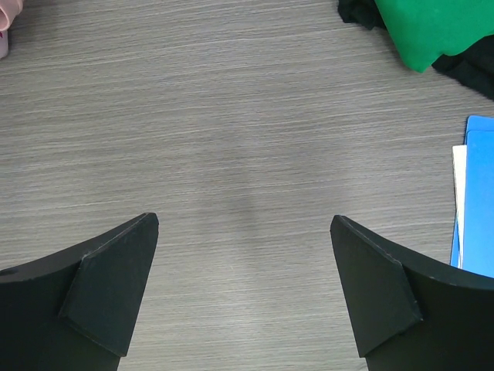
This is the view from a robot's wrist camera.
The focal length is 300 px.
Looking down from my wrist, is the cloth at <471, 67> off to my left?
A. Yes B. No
B
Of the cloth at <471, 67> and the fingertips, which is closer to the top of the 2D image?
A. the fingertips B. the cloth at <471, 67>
B
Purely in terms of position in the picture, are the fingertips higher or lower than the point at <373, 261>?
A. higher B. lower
A
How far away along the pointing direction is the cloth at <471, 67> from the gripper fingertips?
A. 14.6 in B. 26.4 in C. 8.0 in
C
